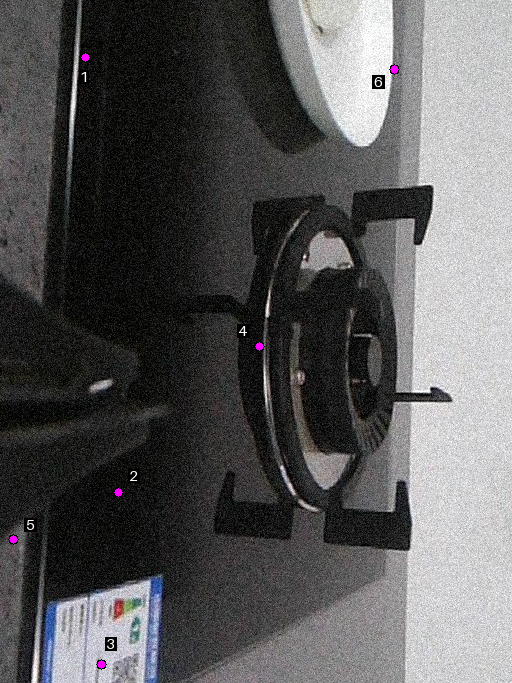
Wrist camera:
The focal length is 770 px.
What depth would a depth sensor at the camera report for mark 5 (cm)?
23.0 cm
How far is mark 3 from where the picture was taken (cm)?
25.8 cm
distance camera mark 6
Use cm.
65.0 cm
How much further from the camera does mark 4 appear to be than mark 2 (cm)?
11.0 cm
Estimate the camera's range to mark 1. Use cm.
26.3 cm
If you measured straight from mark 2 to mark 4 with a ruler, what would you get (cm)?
13.1 cm
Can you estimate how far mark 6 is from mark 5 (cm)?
53.9 cm
